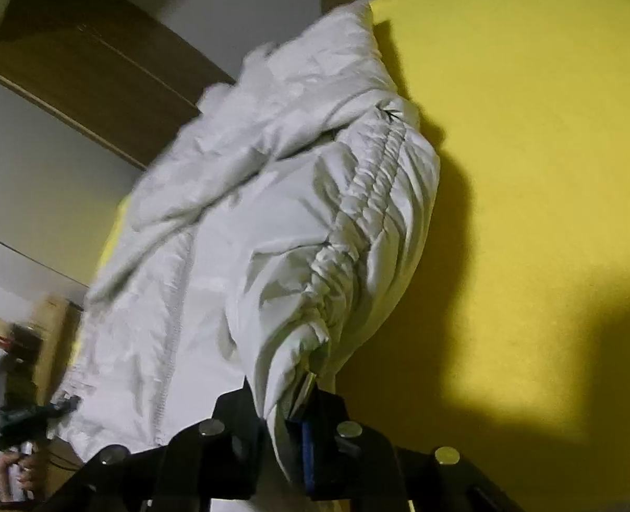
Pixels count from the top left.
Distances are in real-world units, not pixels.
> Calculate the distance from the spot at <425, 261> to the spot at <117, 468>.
0.170 metres
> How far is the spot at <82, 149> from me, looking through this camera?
0.811 metres
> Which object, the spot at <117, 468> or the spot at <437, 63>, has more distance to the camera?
The spot at <437, 63>
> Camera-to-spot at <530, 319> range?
0.123 metres
